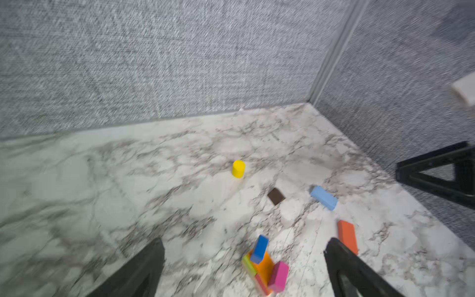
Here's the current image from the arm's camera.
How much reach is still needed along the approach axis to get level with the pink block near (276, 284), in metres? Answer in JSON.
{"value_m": 0.062}

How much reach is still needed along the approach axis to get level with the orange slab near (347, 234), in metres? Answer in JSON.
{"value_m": 0.177}

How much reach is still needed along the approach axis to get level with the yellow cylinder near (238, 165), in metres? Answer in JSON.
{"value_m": 0.280}

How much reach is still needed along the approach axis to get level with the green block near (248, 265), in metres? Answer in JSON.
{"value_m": 0.103}

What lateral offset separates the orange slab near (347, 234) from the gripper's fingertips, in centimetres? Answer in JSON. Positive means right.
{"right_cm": 22.0}

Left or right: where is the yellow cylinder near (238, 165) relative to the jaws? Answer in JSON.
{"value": "left"}

